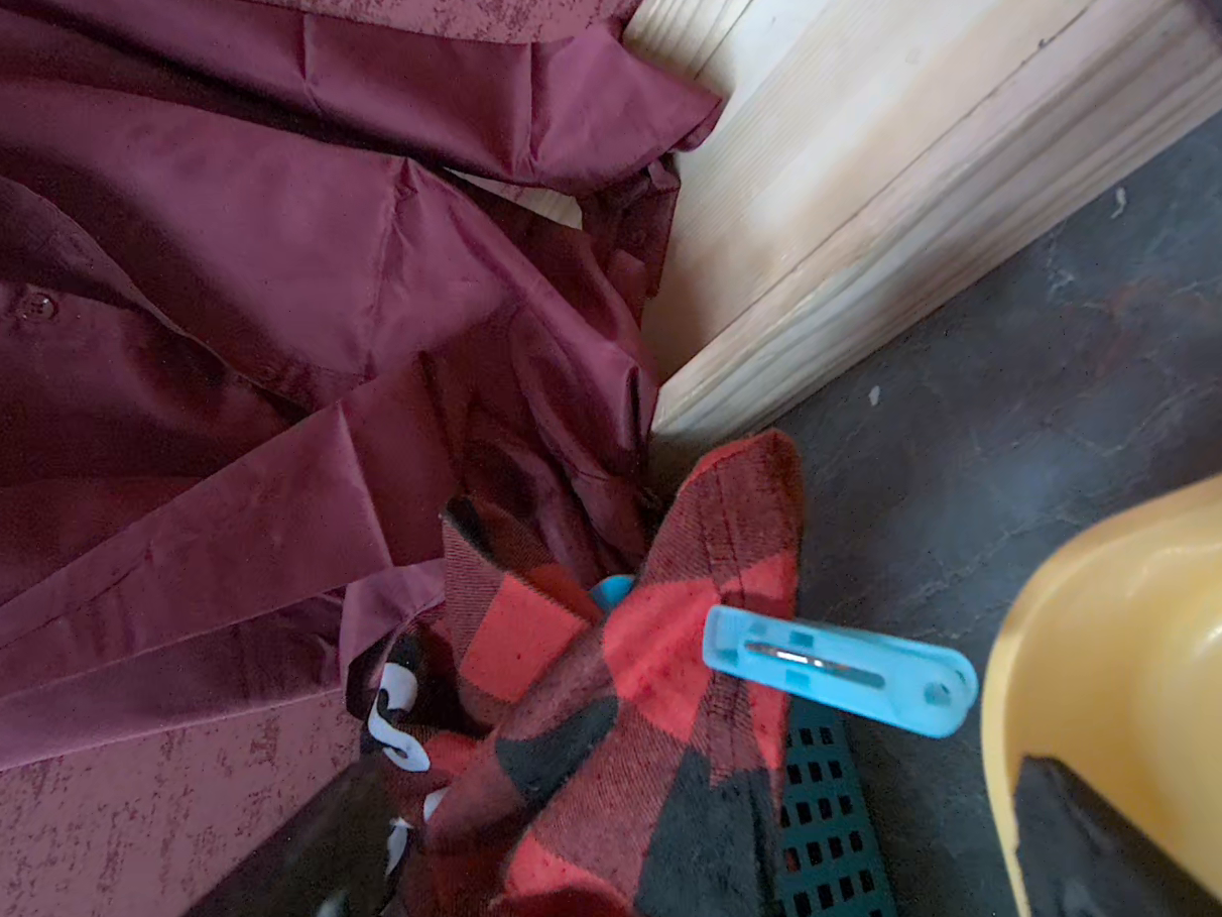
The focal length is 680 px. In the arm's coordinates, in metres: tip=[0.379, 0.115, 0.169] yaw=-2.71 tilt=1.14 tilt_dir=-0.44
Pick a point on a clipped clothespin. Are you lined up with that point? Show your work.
Clipped clothespin: at (836, 673)
Spot straight below the gripper: (1149, 739)
Offset right in the image ≈ -0.016 m
Offset up in the image ≈ 0.015 m
Image right, in the arm's axes = (cos(yaw), sin(yaw)) = (cos(-2.71), sin(-2.71)) = (-0.908, -0.418)
Image up, in the arm's axes = (-sin(yaw), cos(yaw)) = (0.418, -0.908)
Move = offset right · image right + offset up · image up = -0.016 · (-0.908, -0.418) + 0.015 · (0.418, -0.908) = (0.021, -0.007) m
New position = tip + move = (0.379, 0.115) + (0.021, -0.007) = (0.400, 0.108) m
Distance to move = √(0.021² + (-0.007)²) = 0.022 m
Lined up (within 0.02 m)? 0.022 ≥ 0.02, so no
